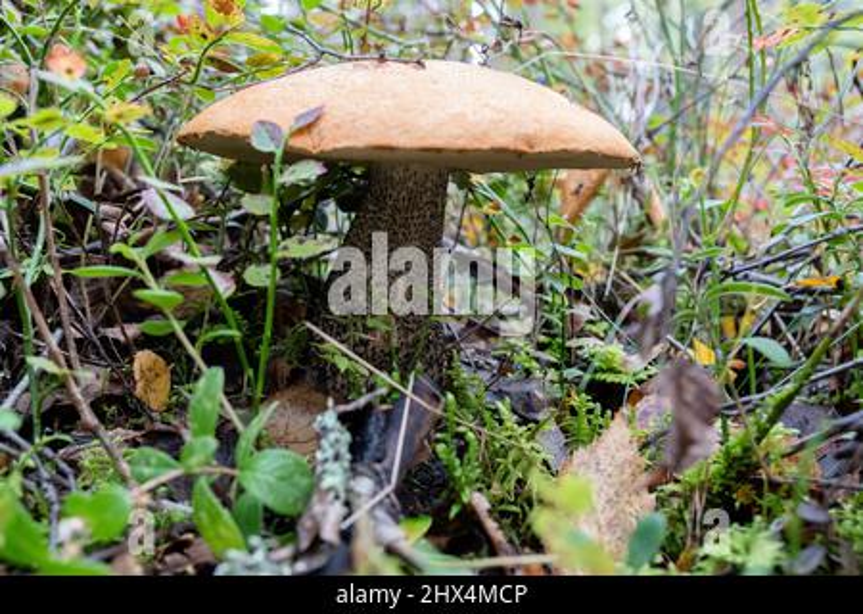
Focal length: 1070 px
Operator: Is the bolete mushroom @ (413, 148) nearer to the point the photo was taken from than the mushroom stem @ (401, 227)? Answer yes or no.
Robot: yes
Operator: Estimate how far from the lens the point at (215, 520) is.
Robot: 27.9 centimeters
Operator: Along the viewing direction, how far away is the point at (616, 490)?
Robot: 32.7 centimeters
